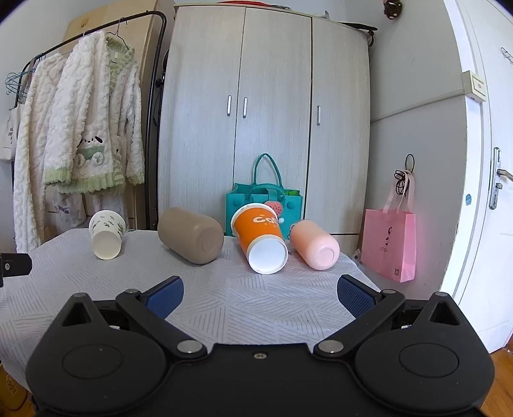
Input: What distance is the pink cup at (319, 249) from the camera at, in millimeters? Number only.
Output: 351
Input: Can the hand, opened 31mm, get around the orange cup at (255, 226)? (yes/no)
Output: no
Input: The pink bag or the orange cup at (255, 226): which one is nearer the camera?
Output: orange cup
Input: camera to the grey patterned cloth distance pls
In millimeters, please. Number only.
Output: 258
